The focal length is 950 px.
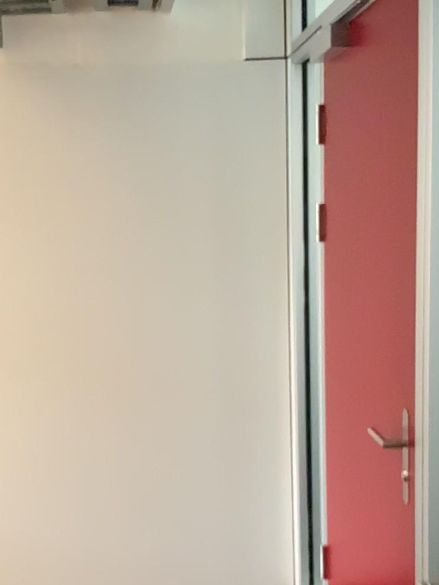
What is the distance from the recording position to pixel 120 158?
11.8 feet

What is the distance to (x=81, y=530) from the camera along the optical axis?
3.69 meters

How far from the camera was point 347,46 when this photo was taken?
2.56 meters

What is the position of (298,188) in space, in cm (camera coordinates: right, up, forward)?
(29, 38, 364)

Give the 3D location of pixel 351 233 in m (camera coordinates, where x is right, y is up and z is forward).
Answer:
(0.36, 0.16, 2.65)

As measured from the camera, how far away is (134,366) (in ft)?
12.0

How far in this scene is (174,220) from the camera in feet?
11.9

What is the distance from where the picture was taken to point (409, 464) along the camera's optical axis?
7.79 ft

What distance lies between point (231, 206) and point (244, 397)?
29.0 inches

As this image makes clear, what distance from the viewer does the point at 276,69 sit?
11.9ft

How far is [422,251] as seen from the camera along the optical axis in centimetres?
213

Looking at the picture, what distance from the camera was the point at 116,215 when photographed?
361 cm

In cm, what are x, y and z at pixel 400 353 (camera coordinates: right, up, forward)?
(45, -15, 242)
